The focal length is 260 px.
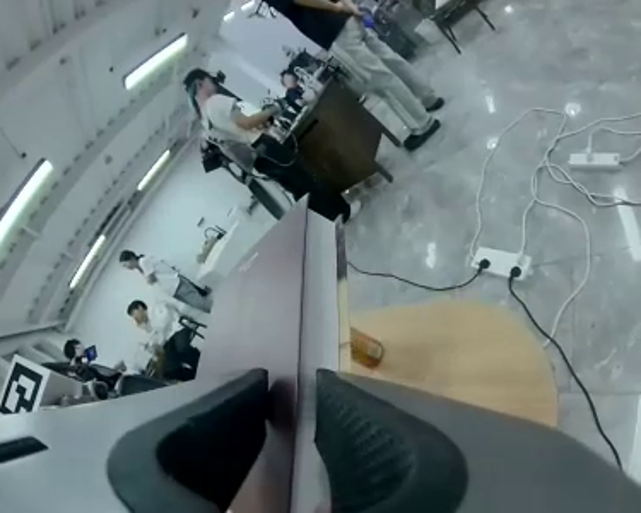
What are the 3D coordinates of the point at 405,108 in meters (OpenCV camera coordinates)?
(0.605, -1.003, 1.586)

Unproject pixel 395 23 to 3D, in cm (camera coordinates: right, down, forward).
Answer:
(119.6, -338.2, 291.7)

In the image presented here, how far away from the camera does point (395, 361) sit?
0.523 m

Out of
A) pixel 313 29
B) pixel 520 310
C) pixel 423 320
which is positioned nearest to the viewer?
pixel 423 320

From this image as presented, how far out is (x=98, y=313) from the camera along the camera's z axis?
153.62 inches

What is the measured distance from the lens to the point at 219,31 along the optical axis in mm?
3574

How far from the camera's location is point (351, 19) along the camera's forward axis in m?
1.282

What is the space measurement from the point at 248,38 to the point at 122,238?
4.769 metres

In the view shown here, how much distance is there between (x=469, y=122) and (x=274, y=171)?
4.347 ft

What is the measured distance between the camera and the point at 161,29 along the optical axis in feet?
7.990

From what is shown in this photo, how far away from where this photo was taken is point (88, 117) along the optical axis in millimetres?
2278

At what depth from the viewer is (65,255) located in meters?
3.499

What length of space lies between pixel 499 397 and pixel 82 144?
4.531 m

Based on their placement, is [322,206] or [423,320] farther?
[322,206]

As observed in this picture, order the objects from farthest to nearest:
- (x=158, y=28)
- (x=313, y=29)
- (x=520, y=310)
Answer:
(x=158, y=28) → (x=313, y=29) → (x=520, y=310)

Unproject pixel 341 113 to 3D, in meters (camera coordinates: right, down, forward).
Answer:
(0.160, -0.996, 1.656)

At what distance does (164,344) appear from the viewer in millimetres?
2542

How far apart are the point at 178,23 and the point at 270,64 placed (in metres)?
1.914

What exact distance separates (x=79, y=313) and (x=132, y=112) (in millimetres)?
3930

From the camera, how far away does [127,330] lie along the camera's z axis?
4037 mm

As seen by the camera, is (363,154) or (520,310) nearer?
(520,310)

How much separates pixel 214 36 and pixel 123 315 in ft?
18.479

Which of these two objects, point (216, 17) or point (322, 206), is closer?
point (322, 206)
